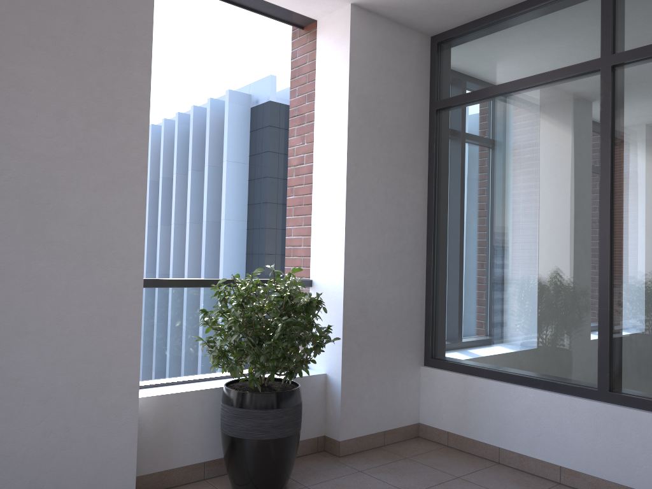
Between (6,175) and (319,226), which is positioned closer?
(6,175)

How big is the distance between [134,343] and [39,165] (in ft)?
3.03

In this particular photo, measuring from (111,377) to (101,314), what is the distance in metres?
0.30

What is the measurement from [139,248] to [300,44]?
82.2 inches

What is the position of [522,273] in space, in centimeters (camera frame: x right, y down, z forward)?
(122, 18, 352)

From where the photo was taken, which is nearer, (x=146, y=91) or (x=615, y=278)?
(x=146, y=91)

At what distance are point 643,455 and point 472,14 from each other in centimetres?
283

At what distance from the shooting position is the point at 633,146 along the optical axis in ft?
9.96

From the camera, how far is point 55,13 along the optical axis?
8.27ft

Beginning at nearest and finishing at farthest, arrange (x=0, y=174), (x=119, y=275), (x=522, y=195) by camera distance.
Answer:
(x=0, y=174)
(x=119, y=275)
(x=522, y=195)

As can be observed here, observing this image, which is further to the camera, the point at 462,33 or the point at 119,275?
the point at 462,33

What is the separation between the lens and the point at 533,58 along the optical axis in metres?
3.52

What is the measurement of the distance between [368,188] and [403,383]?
54.2 inches

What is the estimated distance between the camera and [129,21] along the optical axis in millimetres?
2733

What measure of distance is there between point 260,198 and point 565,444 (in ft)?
204

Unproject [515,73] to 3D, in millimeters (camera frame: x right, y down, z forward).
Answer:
(1213, -1095, 3615)

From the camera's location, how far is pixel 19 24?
243 cm

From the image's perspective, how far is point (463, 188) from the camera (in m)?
3.89

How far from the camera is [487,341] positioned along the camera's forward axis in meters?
3.69

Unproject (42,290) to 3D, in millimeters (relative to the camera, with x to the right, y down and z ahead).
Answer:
(-1241, 202, 2476)

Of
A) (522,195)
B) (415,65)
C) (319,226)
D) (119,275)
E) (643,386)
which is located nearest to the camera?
(119,275)

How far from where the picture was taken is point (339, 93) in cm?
370

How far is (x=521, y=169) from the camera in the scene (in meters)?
3.55
